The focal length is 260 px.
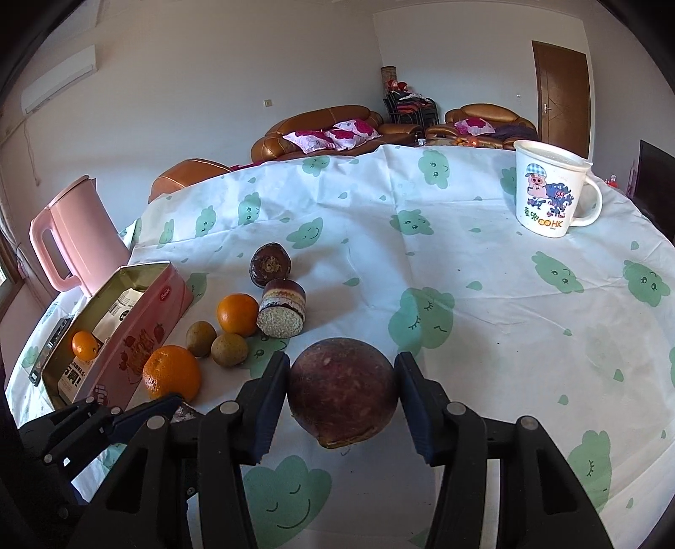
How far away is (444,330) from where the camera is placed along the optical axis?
0.16 metres

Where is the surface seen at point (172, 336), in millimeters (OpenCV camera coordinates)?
(-161, 44, 208)

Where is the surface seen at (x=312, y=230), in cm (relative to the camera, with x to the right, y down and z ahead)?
(-3.5, -7.4, 30.8)

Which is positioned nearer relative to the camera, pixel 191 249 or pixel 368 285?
pixel 368 285

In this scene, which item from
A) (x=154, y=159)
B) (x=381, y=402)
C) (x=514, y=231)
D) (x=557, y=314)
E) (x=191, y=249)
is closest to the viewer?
(x=381, y=402)

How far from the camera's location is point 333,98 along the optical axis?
2.80 metres

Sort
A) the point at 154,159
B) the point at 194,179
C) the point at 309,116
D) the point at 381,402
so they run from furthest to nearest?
the point at 309,116 > the point at 154,159 > the point at 194,179 > the point at 381,402

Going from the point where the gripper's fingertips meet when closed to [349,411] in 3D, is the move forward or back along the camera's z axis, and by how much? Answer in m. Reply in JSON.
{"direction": "back", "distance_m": 0.042}

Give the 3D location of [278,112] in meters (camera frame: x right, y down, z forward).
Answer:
(-0.710, -2.025, 2.381)

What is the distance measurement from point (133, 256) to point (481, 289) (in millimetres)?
536

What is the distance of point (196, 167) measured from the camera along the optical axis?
1.15 meters

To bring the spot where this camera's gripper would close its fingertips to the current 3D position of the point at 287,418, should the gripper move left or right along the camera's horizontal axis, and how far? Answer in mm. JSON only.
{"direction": "left", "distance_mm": 33}

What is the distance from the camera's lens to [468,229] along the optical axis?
0.25 m

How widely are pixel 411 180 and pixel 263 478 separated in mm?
358

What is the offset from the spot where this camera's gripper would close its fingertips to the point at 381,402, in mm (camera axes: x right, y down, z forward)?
(14, 6, -37)

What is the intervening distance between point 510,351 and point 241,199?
407 millimetres

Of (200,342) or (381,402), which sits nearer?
(381,402)

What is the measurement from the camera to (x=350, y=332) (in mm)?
179

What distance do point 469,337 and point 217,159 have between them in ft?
8.93

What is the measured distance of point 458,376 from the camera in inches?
5.35

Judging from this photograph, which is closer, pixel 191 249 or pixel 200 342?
pixel 200 342

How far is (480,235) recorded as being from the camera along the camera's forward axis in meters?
0.24

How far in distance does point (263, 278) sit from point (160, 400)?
13.9cm

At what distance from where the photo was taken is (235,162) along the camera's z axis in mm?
2281

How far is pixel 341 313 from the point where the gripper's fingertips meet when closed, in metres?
0.07

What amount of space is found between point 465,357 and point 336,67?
3.99 meters

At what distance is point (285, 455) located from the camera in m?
0.12
